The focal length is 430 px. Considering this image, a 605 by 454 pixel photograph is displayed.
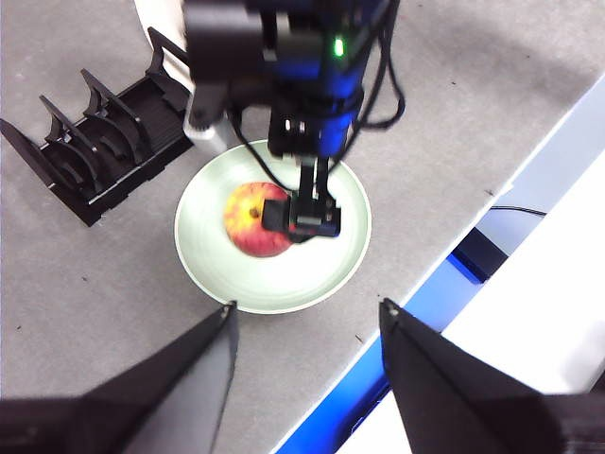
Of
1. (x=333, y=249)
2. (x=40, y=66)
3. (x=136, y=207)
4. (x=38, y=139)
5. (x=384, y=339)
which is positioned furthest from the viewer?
(x=40, y=66)

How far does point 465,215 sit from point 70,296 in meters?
0.419

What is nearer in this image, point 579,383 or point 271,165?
point 579,383

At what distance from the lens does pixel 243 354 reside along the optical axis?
408 mm

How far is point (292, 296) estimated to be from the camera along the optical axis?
1.379ft

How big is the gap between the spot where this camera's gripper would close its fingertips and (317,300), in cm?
28.2

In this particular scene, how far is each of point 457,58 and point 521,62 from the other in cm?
8.1

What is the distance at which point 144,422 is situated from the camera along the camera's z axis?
0.072 m

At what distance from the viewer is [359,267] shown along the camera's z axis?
442mm

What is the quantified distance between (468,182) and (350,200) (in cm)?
13.8

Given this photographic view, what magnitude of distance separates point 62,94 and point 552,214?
0.605 meters

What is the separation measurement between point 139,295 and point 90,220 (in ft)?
0.341

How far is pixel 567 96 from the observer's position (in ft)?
1.737

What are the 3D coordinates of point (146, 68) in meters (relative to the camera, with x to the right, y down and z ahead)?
(-0.214, -0.210, 0.568)

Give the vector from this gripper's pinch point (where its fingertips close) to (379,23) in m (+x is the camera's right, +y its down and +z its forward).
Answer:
(0.035, -0.136, 0.100)

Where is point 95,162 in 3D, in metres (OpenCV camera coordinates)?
(-0.239, -0.073, 0.480)

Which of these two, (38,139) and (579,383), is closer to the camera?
(579,383)

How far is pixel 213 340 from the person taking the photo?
10.3 cm

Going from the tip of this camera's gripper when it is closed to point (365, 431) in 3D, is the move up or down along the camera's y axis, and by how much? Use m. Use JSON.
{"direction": "down", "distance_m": 0.147}

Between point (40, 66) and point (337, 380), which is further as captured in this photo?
point (40, 66)

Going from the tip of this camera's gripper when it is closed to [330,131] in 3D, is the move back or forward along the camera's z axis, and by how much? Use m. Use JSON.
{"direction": "forward", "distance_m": 0.157}

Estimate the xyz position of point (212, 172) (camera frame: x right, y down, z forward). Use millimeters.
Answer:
(-107, -61, 472)

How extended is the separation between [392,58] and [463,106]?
4.51 inches

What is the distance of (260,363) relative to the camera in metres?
0.404

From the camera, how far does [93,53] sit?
1.913ft

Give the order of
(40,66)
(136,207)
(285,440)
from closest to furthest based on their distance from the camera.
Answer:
(285,440)
(136,207)
(40,66)

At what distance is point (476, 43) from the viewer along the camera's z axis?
57.1cm
